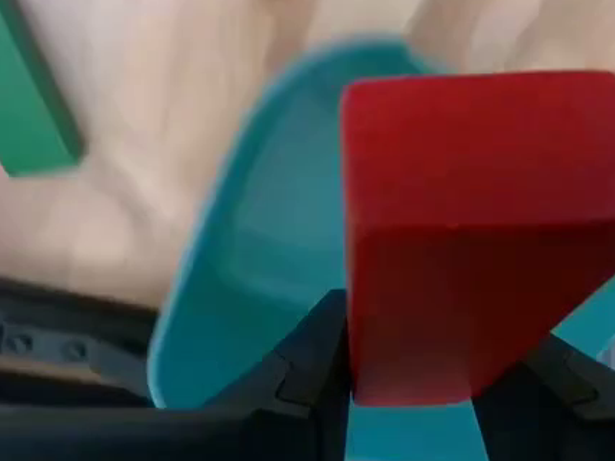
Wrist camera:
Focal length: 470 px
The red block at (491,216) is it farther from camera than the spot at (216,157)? No.
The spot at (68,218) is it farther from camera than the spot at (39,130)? Yes.
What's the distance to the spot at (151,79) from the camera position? The spot at (151,79) appears at a camera distance of 182 mm.
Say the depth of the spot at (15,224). The distance from the camera to the spot at (15,224) is 205 mm.
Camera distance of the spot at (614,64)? Looking through the camera, the spot at (614,64) is about 199 mm away.
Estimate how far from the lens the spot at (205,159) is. The z-distance from the camera to the spot at (205,159) is 200 mm.
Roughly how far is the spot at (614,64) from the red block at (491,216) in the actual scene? Between the spot at (614,64) and the red block at (491,216), the distance is 215 mm.
